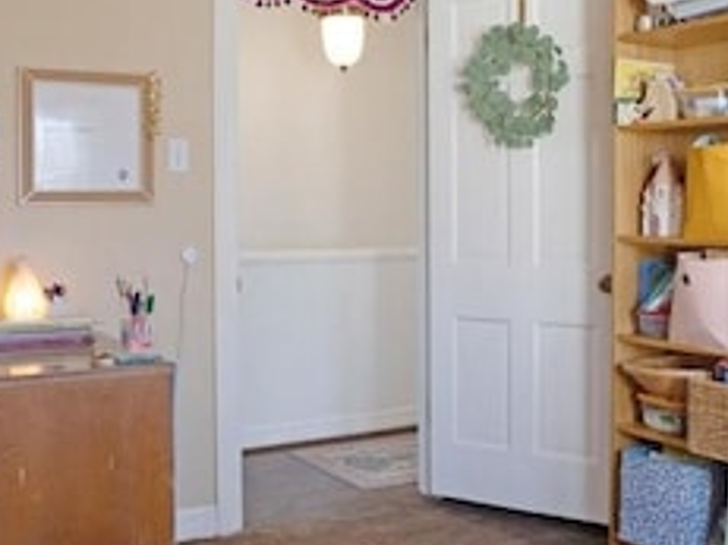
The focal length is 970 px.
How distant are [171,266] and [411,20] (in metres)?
2.41

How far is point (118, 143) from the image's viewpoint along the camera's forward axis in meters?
3.32

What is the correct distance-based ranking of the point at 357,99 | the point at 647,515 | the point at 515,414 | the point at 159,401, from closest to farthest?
the point at 159,401 → the point at 647,515 → the point at 515,414 → the point at 357,99

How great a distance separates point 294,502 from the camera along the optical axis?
3964mm

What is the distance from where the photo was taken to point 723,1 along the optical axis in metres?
2.87

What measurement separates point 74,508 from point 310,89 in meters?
3.20

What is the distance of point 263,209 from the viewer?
4968mm

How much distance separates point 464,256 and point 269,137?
5.17 feet

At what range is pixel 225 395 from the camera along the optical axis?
3.53m

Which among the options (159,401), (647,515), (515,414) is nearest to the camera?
(159,401)

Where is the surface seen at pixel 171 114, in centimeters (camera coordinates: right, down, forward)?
(-66, -55, 341)

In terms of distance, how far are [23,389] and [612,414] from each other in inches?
75.6

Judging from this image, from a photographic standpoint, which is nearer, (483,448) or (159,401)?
(159,401)

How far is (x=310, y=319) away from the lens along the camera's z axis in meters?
4.98

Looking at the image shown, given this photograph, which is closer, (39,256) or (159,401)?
(159,401)

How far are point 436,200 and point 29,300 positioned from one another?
5.29 feet

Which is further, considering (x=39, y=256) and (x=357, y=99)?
(x=357, y=99)

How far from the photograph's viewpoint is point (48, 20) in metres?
3.19

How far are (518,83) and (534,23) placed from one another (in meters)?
0.23

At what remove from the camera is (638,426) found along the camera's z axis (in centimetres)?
319

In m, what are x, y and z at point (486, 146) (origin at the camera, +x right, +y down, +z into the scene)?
(0.48, -0.49, 3.72)

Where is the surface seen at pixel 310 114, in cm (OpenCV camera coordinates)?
(-27, -83, 507)

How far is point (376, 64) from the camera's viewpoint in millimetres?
5230
